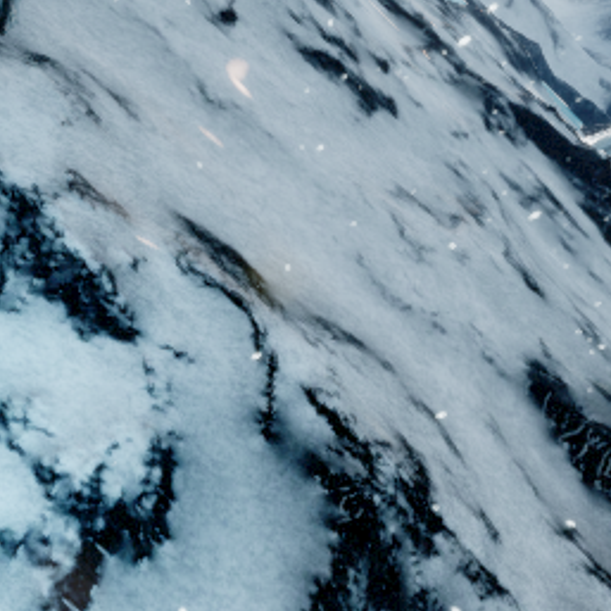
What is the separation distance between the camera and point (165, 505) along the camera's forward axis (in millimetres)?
4089

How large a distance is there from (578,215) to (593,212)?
0.82 metres

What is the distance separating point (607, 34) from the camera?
70769 mm

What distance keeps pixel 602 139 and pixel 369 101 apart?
63.0 ft

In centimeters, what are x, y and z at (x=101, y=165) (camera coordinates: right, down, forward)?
(-154, -102, 568)

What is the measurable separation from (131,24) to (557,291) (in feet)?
25.4

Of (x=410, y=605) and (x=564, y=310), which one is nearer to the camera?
(x=410, y=605)

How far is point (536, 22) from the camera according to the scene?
5067cm

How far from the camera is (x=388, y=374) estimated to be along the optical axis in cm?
699

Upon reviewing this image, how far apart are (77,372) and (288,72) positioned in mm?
7718

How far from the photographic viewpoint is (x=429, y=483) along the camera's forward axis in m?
5.93

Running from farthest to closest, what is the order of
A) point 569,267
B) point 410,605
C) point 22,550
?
point 569,267
point 410,605
point 22,550

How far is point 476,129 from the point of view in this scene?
17.4 m

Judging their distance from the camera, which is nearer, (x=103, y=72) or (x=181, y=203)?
(x=181, y=203)

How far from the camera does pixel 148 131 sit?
6.88 meters

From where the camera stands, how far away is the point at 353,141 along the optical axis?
441 inches

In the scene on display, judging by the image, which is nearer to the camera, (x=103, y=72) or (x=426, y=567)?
(x=426, y=567)

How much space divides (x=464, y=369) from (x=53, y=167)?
5.17 m

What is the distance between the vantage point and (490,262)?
37.7ft

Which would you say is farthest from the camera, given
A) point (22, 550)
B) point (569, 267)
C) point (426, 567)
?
point (569, 267)

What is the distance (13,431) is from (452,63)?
17.6 m

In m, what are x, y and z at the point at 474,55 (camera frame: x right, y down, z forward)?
(4.06, -6.13, 21.26)

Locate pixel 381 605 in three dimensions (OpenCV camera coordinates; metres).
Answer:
(0.48, 1.93, 4.78)
